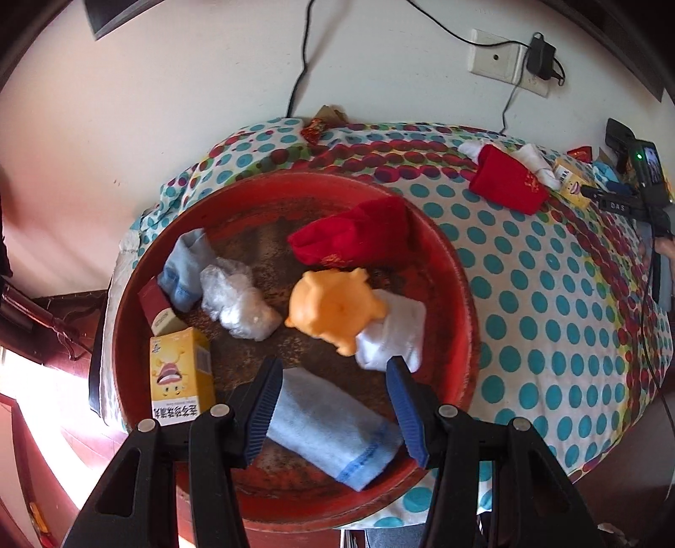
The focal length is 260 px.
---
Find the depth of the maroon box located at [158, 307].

~20.1 cm

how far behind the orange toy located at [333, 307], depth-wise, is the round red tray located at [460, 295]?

~2.9 cm

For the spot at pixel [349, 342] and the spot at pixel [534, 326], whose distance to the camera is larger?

The spot at pixel [534, 326]

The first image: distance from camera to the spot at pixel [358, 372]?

~19.5 cm

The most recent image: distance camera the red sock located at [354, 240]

~19.1 cm

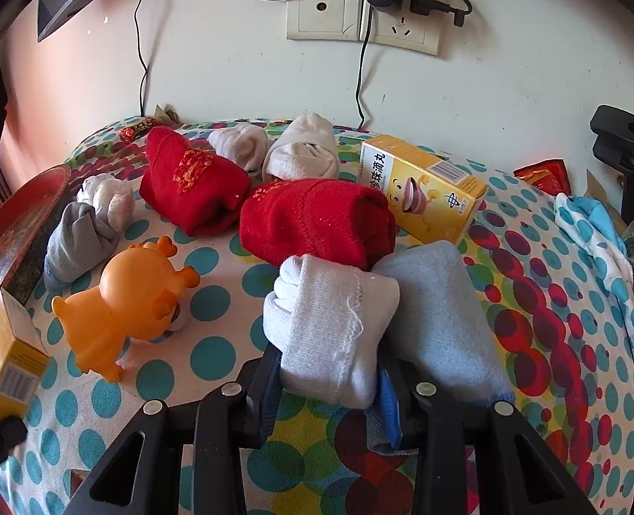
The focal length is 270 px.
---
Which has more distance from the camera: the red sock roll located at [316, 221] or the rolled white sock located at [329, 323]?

The red sock roll

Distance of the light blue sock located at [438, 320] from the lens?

~9.5 cm

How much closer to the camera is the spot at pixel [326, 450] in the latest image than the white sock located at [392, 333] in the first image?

7.1 cm

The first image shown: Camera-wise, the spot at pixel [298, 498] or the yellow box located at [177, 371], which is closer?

The spot at pixel [298, 498]

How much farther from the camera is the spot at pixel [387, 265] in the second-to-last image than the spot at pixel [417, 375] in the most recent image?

13.7 cm

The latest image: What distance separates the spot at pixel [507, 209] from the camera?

~21.0 cm

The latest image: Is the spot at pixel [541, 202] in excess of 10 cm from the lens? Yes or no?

Yes

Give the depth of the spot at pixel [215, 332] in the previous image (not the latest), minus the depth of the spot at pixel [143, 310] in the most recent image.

11.9 cm

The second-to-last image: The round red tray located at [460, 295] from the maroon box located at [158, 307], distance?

~26.0 cm

